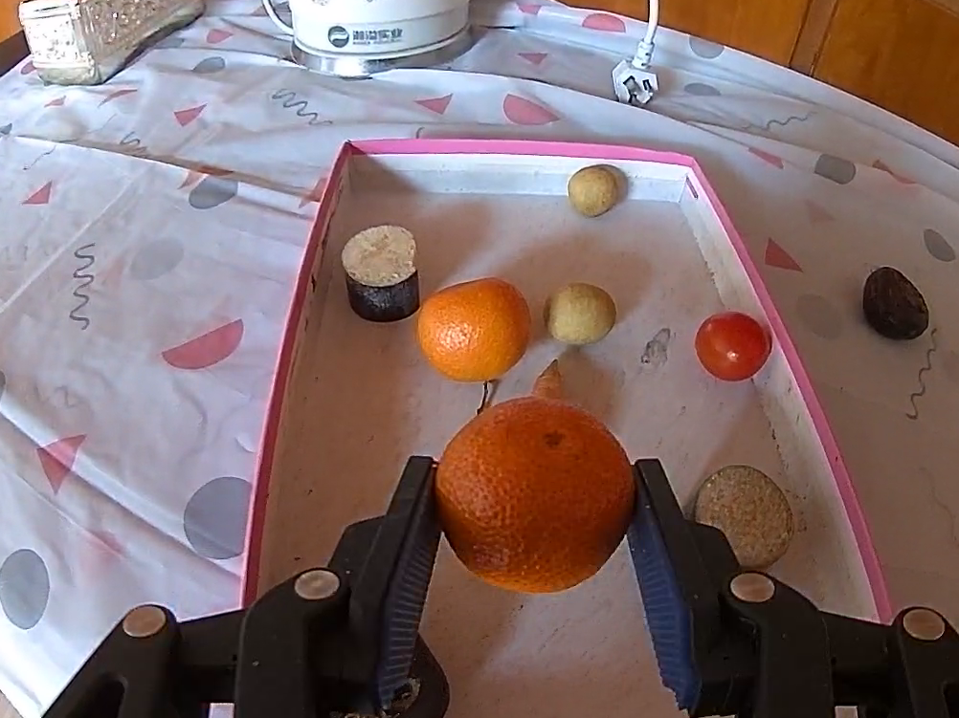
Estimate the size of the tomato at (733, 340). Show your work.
True size: about 2.8 cm
Edges: (715, 376), (747, 314)
Size in pixels = sqrt((747 - 715)^2 + (376 - 314)^2) = 70 px
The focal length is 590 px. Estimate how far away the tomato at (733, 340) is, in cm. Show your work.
Depth = focal length * true size / size in pixels = 590 * 2.8 / 70 = 23.6 cm
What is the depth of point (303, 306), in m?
0.211
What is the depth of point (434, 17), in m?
0.396
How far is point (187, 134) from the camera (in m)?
0.332
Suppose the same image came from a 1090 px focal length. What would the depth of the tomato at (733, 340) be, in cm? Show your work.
Depth = focal length * true size / size in pixels = 1090 * 2.8 / 70 = 43.6 cm
